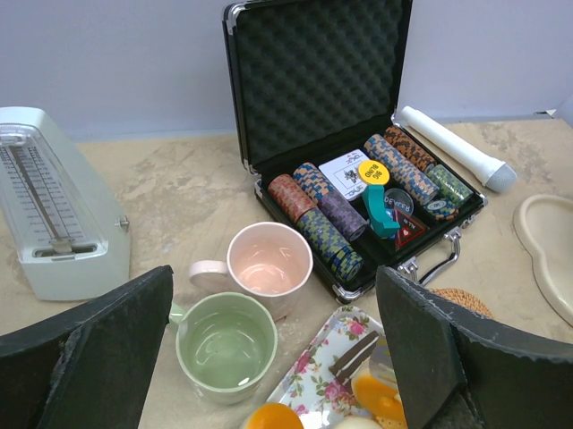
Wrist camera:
Scanning the image from left to right, is the white metronome passed before the green cup @ (227, 339)? Answer: yes
If the green cup @ (227, 339) tows the white metronome behind it, which way is the pair heading in the image, right or left? Answer: right
